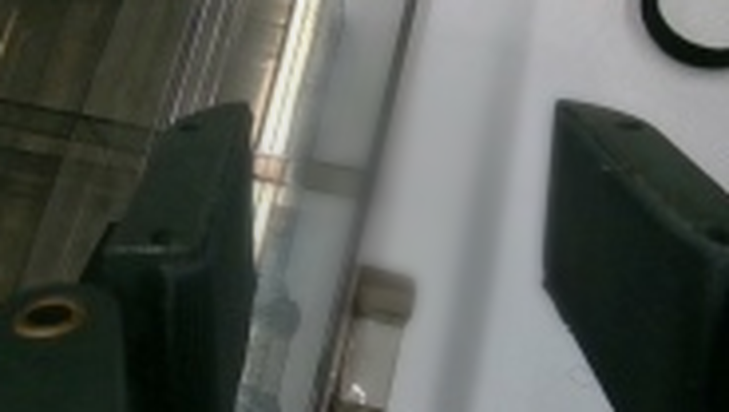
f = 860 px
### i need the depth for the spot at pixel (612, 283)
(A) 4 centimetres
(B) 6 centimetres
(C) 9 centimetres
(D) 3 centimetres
C

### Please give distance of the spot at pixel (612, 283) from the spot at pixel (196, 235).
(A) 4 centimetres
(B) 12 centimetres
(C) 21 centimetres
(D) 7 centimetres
A

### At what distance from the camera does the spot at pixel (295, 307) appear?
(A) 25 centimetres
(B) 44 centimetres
A

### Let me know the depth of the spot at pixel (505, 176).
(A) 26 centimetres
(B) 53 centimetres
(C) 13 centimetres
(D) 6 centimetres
A

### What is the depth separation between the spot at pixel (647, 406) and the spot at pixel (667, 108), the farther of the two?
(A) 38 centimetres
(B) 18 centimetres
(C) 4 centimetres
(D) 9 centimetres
B

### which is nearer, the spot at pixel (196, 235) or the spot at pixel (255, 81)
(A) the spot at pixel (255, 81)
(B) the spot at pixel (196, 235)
B

